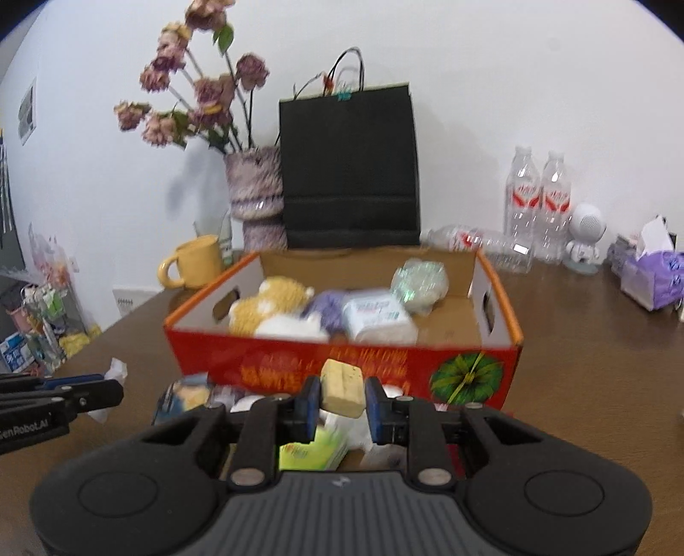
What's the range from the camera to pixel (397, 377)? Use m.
around 0.246 m
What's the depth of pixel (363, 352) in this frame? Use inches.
around 9.5 in
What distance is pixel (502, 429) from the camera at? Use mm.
around 78 mm
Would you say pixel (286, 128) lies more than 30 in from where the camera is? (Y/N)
N
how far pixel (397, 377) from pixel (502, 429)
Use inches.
around 6.7 in
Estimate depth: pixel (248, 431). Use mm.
around 75 mm
